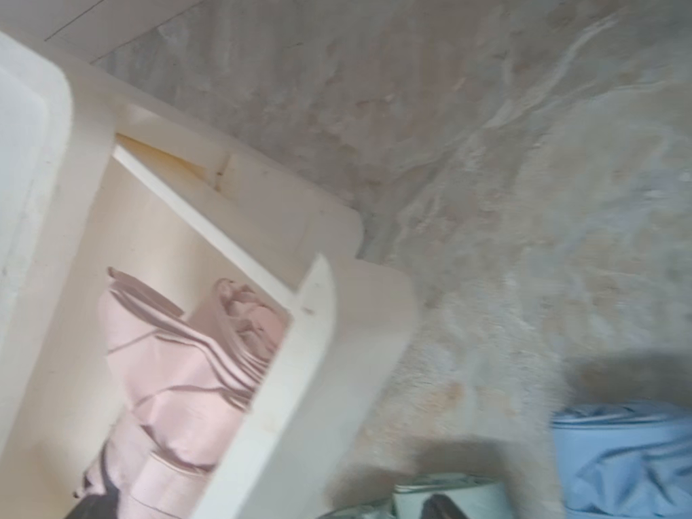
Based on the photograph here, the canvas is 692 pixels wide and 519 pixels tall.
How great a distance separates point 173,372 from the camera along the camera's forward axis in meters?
0.176

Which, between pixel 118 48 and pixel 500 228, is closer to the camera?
pixel 500 228

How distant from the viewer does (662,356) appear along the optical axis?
290mm

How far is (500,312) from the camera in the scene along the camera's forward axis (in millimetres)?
330

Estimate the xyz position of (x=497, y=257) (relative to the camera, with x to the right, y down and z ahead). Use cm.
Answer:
(9.8, -0.1, 33.3)

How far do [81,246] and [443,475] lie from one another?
0.857 ft

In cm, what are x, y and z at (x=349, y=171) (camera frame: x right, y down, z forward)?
(-0.1, -7.0, 39.7)

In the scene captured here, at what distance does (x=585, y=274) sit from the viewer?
1.016 feet

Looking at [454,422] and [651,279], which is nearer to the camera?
[651,279]

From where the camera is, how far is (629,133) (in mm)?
306

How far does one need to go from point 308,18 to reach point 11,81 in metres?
0.290

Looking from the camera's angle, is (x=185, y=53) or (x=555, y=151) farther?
(x=185, y=53)

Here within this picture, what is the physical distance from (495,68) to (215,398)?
292 millimetres

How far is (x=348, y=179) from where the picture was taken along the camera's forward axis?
396mm

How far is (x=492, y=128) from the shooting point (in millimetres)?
344

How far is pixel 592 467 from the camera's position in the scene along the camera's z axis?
0.263m

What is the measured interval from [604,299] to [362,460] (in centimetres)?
19.6

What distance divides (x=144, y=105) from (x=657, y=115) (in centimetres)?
28.9

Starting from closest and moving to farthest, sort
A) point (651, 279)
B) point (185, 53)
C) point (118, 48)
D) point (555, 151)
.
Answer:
1. point (651, 279)
2. point (555, 151)
3. point (185, 53)
4. point (118, 48)

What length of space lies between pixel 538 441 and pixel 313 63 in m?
0.333

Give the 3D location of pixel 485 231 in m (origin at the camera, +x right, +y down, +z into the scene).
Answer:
(0.092, -0.018, 0.339)

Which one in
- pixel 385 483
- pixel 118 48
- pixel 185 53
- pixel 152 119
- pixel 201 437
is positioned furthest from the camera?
pixel 118 48

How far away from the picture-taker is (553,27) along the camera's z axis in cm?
33.1
